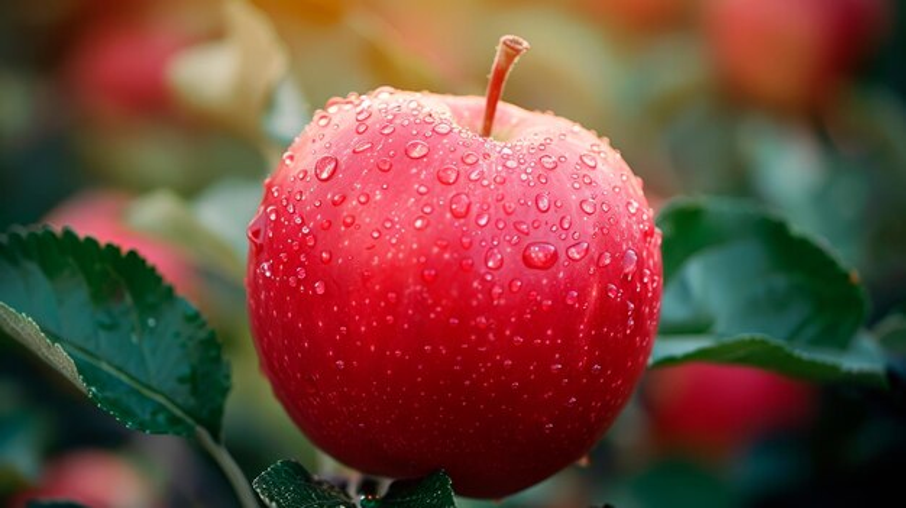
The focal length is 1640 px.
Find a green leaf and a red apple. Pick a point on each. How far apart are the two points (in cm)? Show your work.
Green leaf: pixel (759, 297), depth ≈ 39.5 cm
Red apple: pixel (455, 285), depth ≈ 30.1 cm
Offset in the image plane ≈ 7.4 cm
Depth offset = 39.5 − 30.1 = 9.4 cm
Total distance = √(offset in the image plane² + depth offset²) = √(7.4² + 9.4²) = 12.0 cm
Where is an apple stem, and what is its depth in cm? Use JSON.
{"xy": [500, 75], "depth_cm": 32.7}
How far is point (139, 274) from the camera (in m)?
0.348
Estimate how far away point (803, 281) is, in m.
0.391
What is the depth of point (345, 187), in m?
0.309
